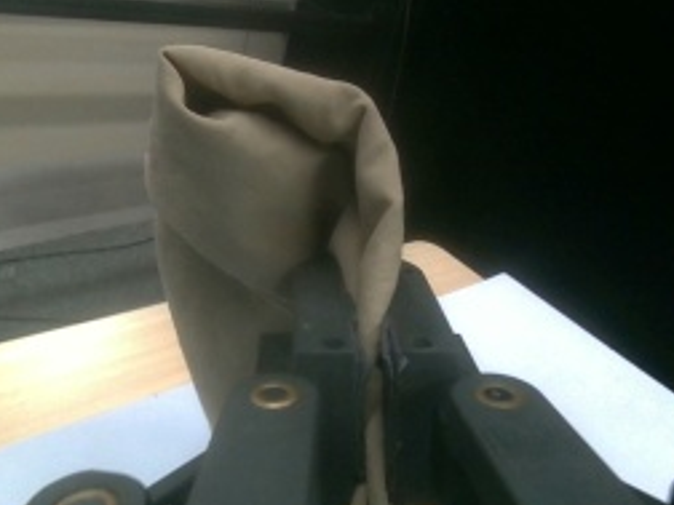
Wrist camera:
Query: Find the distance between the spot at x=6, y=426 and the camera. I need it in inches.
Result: Roughly 13.2 in.
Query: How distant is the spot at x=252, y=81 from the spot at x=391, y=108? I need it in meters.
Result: That's roughly 1.469 m.
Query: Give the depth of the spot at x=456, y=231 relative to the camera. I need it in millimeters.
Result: Roughly 1505 mm.
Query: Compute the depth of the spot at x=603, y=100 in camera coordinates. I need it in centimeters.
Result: Somewhere near 118.7 cm.
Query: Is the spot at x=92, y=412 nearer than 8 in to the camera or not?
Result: No.
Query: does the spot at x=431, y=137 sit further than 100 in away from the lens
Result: No.
